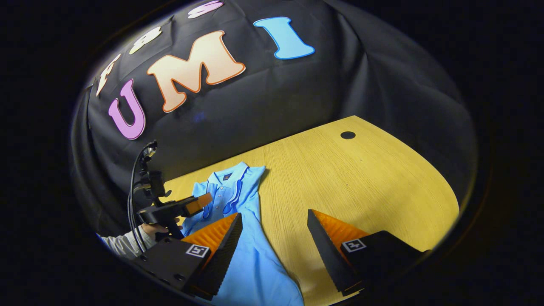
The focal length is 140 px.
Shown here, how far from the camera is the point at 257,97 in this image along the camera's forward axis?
0.440 meters

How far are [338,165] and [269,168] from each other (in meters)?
0.210

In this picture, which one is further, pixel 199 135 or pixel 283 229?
pixel 199 135

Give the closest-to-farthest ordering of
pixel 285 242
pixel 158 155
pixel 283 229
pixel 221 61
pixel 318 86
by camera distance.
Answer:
pixel 285 242, pixel 283 229, pixel 221 61, pixel 318 86, pixel 158 155

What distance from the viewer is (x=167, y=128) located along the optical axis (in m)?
0.428

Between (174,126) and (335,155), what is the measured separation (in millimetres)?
604

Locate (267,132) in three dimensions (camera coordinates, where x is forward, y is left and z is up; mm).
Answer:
(529, 21, 107)

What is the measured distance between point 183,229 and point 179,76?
579 millimetres

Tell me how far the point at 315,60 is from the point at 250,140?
0.449 m

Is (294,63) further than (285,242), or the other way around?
(294,63)

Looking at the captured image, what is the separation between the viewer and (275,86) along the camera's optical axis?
42.3 cm

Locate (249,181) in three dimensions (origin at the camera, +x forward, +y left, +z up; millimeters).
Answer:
(376, 65, -80)

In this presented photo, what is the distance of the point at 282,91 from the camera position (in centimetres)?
43.6

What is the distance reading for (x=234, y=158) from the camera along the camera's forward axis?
561 mm

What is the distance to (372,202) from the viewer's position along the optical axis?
0.682 ft

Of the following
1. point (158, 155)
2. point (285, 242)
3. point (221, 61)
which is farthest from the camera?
point (158, 155)

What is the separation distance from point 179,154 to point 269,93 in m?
0.497

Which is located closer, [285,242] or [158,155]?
[285,242]

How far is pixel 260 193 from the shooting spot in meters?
0.349

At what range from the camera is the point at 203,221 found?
306mm

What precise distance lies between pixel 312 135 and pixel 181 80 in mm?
561

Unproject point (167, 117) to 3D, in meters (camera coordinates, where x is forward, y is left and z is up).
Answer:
(0.402, 0.421, 0.176)

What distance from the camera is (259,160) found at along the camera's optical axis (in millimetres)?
489
